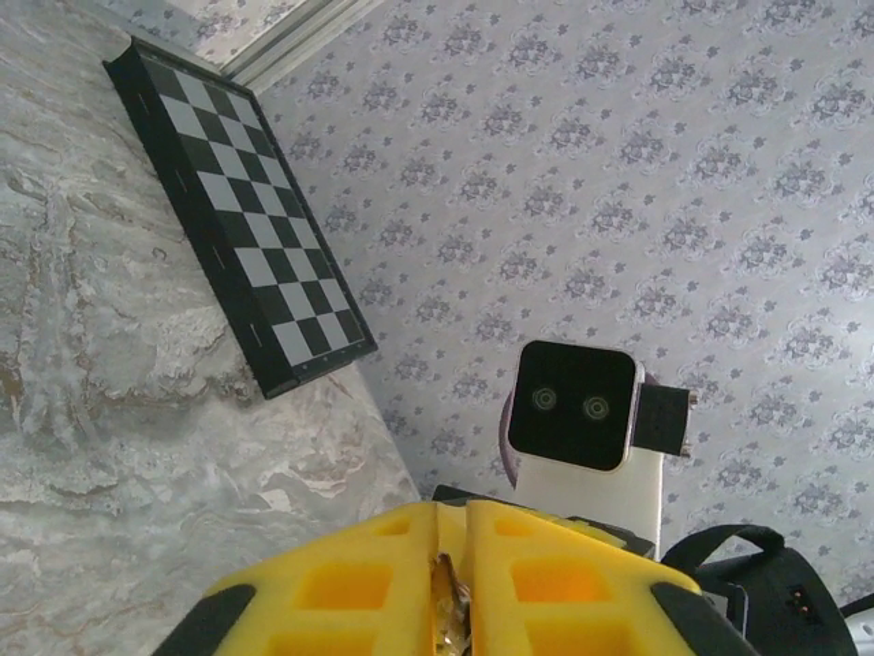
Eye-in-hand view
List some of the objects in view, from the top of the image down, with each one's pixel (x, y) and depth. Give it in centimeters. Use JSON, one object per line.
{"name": "black checkerboard box", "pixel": [288, 305], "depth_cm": 52.7}
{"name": "black portable speaker", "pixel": [791, 611], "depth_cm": 19.9}

